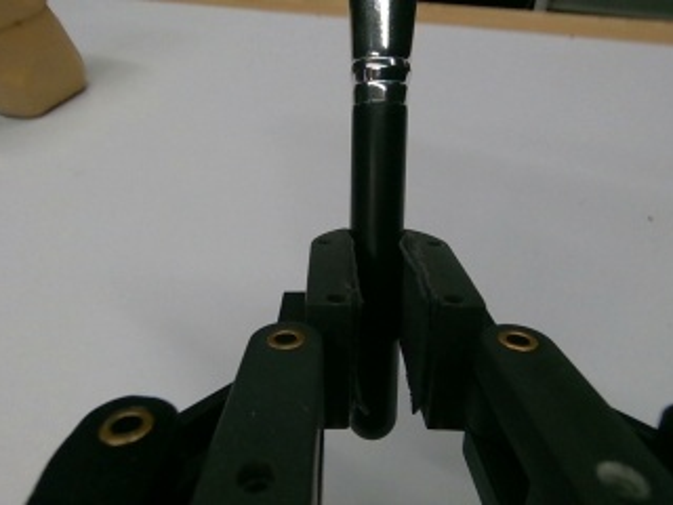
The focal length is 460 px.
So how far away from us is point column 629, row 232 in this picture? Answer: 188 mm
Point column 186, row 205 and point column 230, row 322: which one is nearer to the camera? Answer: point column 230, row 322
Point column 430, row 388 or point column 22, row 221: which one is nearer the camera? Answer: point column 430, row 388
Give me the range from the camera to point column 26, row 293. Answer: 200 mm
